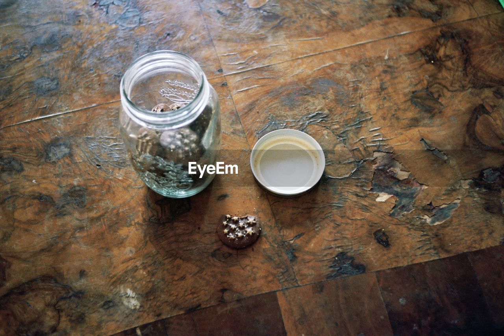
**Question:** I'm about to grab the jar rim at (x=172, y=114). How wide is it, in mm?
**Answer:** 81 mm

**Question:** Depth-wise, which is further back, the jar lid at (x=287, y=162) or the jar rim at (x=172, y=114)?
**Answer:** The jar lid

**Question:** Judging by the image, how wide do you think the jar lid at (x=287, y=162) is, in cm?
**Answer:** 8.0 cm

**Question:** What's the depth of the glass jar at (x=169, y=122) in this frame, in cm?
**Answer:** 56.7 cm

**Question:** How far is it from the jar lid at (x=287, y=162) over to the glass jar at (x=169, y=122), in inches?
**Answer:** 6.1 in

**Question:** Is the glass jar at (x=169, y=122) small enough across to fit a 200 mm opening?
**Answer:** Yes

